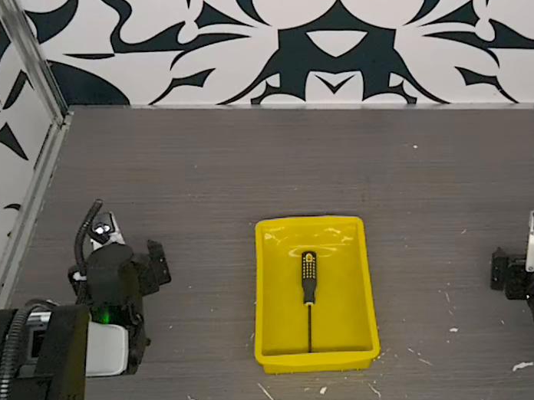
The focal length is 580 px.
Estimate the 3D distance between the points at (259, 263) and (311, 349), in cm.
15.5
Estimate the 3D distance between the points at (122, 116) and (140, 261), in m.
0.58
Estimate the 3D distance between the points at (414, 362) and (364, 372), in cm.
8.0
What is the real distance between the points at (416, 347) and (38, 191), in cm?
79.1
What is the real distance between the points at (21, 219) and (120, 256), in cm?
48.4
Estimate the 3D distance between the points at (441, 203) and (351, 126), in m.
0.28
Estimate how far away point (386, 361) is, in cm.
89.2
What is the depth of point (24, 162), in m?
1.18
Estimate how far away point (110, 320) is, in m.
0.75
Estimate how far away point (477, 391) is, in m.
0.86
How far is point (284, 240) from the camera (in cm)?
101.0
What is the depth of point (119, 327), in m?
0.69
